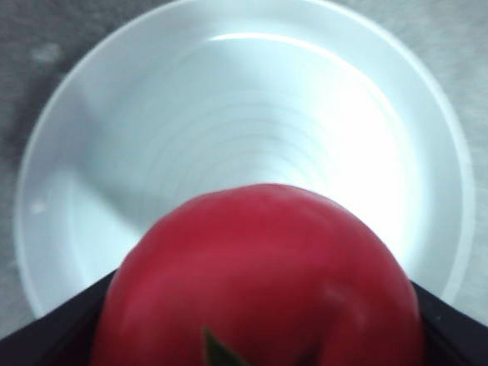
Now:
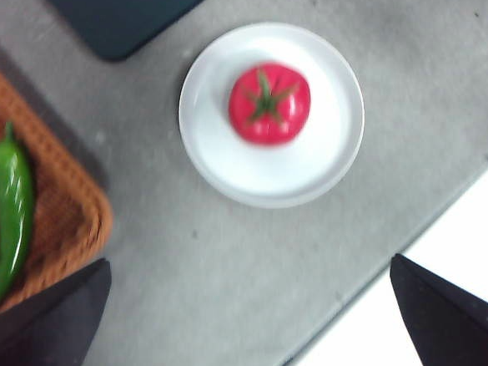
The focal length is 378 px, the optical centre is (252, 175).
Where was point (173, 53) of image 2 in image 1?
[1, 51]
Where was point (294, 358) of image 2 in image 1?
out of view
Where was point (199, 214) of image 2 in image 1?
out of view
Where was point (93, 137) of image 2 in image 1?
out of view
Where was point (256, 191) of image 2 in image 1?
out of view
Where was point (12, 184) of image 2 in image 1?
out of view
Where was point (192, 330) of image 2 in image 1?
out of view
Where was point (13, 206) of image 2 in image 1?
out of view
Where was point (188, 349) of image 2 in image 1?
out of view
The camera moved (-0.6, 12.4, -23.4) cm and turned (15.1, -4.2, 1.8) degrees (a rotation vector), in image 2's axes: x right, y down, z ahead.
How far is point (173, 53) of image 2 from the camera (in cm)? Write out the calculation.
Match in image 1: (1, 51)
Lens distortion: small
With the camera's turn undone = (1, 51) rotated by (-15.1, 4.2, -1.8) degrees = (47, 164)
Disparity in x = 47 − 173 = -126 px
Pixels from centre = 47 − 252 = -205 px
Depth = (focal length × move right − pixels from centre × move ahead) ÷ disparity = (378 × (-0.6) − (-205) × (-23.4)) ÷ (-126) = (-226.8 − 4797) ÷ (-126) = -5023.8 ÷ (-126) = 39.9 cm
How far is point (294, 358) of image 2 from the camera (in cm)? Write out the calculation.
Match in image 1: out of view, so can't triangulate
Depth ≈ 37.3 cm
